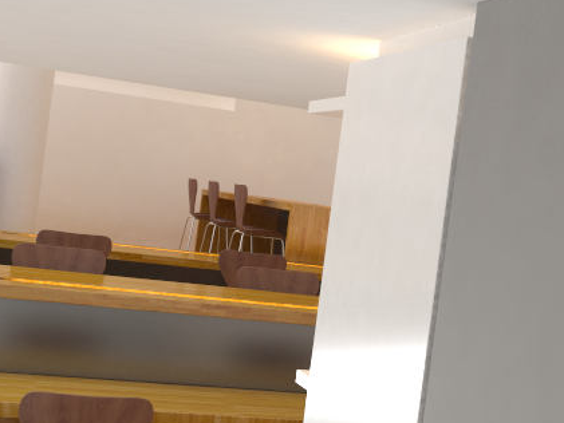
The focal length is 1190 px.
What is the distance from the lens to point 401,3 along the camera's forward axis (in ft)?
3.56

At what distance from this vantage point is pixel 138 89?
11403 mm

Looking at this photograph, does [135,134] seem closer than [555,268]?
No

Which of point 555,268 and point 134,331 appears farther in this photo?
point 134,331

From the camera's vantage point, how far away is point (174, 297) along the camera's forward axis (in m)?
4.52

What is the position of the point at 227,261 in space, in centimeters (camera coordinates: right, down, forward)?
(-30, 28, 664)

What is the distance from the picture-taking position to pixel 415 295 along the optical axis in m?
1.09

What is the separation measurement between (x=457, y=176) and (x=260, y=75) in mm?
993

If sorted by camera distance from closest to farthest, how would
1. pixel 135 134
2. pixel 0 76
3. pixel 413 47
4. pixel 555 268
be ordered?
pixel 555 268, pixel 413 47, pixel 0 76, pixel 135 134

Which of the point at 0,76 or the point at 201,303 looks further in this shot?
the point at 0,76

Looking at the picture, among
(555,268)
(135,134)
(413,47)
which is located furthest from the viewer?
(135,134)

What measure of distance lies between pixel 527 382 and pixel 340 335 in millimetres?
452

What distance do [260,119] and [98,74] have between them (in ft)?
29.8

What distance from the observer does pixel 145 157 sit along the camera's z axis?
36.8 ft

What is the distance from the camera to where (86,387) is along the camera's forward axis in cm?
420

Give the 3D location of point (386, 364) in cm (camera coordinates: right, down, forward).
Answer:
(10, 15, 114)

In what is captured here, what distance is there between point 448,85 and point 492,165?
0.14 metres

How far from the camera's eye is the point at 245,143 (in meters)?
11.5

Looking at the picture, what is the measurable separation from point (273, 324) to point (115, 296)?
1.99 ft

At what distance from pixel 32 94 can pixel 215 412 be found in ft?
18.3

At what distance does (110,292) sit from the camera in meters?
4.44

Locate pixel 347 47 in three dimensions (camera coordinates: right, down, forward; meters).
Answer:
(0.08, -0.20, 1.46)

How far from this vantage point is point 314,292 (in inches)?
217
